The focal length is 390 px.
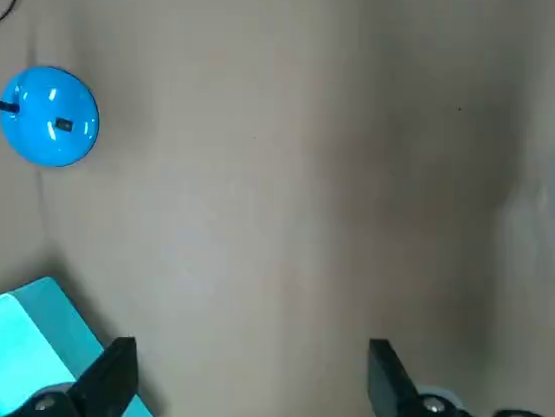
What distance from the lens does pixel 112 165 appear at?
1.926 feet

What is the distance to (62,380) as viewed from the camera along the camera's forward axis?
64.1cm

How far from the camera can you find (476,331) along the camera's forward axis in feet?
2.062

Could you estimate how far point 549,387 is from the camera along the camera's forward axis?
25.34 inches

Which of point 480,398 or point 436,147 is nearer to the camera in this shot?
point 436,147

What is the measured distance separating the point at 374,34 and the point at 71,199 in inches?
20.08

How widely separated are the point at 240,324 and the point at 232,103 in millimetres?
343

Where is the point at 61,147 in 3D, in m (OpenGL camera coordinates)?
(-0.311, 0.088, -0.561)

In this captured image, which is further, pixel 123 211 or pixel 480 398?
pixel 480 398

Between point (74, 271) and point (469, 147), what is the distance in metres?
0.636

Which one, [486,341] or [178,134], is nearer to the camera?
[178,134]

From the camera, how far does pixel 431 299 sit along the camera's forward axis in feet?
2.034

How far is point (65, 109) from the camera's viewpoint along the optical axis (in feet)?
1.815

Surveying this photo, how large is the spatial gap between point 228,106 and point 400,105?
0.250m

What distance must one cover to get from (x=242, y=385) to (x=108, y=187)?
0.383 meters

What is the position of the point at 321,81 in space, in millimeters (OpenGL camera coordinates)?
(64, 183, -568)

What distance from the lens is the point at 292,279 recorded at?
61.5cm

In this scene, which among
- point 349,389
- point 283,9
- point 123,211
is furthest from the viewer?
point 349,389

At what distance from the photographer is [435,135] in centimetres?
58.0

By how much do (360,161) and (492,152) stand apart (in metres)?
0.198

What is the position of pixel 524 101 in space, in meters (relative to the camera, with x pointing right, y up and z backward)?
(0.360, 0.156, -0.573)

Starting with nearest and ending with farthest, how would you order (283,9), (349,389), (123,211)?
(283,9)
(123,211)
(349,389)

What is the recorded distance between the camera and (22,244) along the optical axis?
60.6 cm
